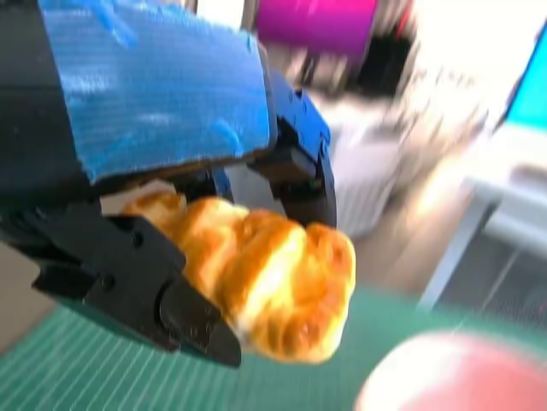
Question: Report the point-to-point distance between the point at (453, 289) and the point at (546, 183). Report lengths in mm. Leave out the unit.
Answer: 407

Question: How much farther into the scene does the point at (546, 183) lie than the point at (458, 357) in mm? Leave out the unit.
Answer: 637

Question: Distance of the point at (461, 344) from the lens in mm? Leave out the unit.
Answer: 211

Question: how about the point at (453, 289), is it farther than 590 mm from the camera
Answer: yes

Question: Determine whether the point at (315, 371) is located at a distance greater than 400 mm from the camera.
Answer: no

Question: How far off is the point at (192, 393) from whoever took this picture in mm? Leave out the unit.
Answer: 247

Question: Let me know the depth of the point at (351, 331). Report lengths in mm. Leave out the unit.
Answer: 343

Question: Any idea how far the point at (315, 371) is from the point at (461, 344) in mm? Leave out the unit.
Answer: 126

